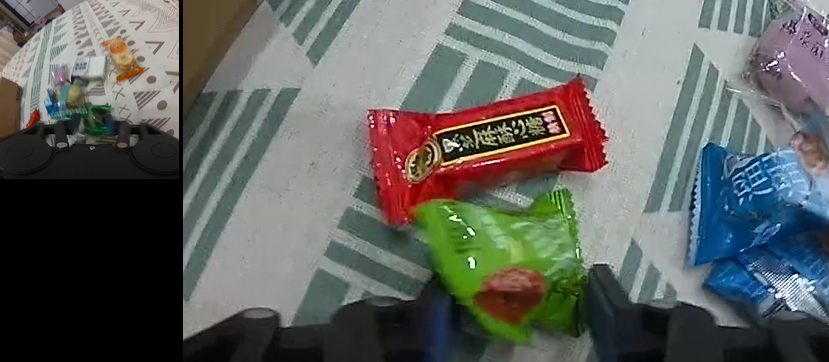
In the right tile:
Operator: What's the depth to the red candy bar @ x=485, y=154?
Robot: ~16.0cm
Operator: Find the true width of the light green candy packet @ x=512, y=263.
Robot: ~3.5cm
Operator: Which lies at a shorter distance from the camera: the light green candy packet @ x=512, y=263 or the lilac pastry packet @ x=800, y=65?
Robot: The light green candy packet
Operator: Can you measure the lilac pastry packet @ x=800, y=65 to the light green candy packet @ x=512, y=263?
Robot: ~14.0cm
